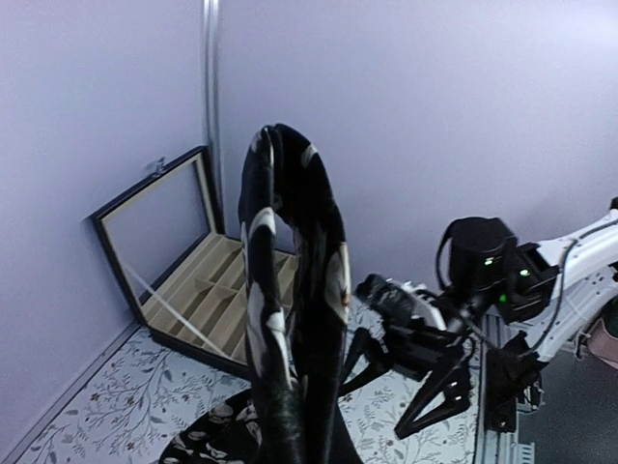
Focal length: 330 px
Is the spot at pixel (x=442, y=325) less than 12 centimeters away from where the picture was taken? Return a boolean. False
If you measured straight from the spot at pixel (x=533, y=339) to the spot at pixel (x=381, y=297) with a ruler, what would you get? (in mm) 399 millimeters
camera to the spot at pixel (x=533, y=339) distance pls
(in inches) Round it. 18 inches
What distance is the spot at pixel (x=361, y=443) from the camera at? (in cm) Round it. 46 centimeters
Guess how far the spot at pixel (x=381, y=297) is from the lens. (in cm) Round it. 26 centimeters
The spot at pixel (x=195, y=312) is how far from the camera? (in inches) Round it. 25 inches
